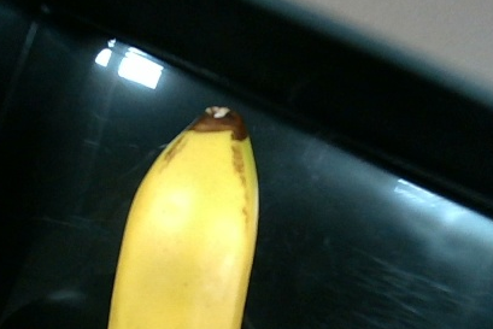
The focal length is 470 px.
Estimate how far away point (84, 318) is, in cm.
23.6
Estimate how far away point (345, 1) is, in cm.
14.4
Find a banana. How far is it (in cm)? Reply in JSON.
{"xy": [186, 259], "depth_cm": 11.3}
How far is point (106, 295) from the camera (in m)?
0.23
